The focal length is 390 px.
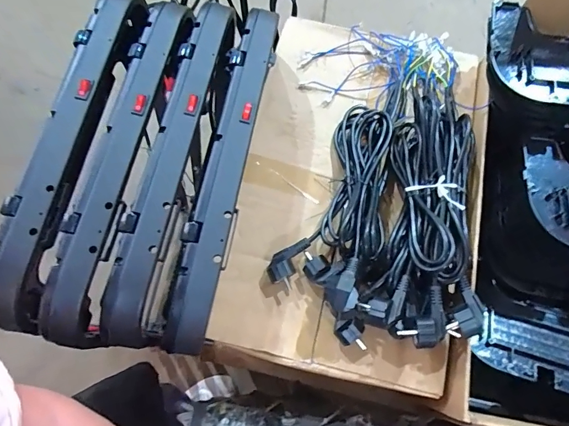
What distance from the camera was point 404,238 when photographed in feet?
1.631

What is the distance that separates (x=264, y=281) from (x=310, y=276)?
0.218ft

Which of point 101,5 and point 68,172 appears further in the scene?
point 101,5

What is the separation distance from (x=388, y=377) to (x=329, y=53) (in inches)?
19.86

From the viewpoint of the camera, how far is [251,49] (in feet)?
1.687

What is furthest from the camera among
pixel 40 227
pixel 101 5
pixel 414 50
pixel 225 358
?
pixel 225 358

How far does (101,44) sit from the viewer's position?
514mm

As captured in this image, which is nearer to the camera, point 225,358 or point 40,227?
point 40,227

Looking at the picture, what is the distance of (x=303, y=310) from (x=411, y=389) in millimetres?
167

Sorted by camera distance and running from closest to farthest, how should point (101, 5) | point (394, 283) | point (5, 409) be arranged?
point (5, 409)
point (394, 283)
point (101, 5)

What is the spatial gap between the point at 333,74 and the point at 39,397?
56.7 cm

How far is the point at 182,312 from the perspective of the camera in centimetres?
43.5

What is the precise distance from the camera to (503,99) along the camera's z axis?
55.7 cm

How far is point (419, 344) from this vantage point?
1.447 ft

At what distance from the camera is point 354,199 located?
53.9 centimetres

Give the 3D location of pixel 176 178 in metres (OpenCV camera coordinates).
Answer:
(-0.124, -0.041, 0.459)

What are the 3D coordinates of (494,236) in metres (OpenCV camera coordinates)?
(0.329, 0.036, 0.600)

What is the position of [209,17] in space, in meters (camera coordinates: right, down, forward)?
(-0.100, -0.266, 0.532)

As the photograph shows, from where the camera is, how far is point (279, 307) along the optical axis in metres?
0.535

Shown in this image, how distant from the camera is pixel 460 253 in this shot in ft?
1.563

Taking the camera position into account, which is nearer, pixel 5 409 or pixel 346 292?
pixel 5 409

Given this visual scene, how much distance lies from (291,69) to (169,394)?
102.9cm

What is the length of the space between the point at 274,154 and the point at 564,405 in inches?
22.53
